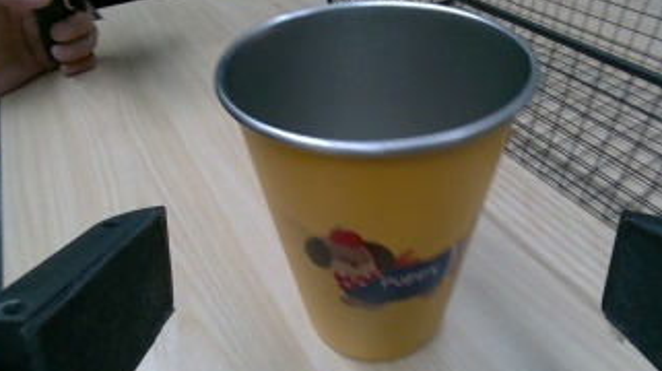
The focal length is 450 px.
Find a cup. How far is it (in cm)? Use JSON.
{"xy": [374, 89], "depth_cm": 16.9}
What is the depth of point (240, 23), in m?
0.436
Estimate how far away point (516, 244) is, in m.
0.214
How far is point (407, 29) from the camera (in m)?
0.155
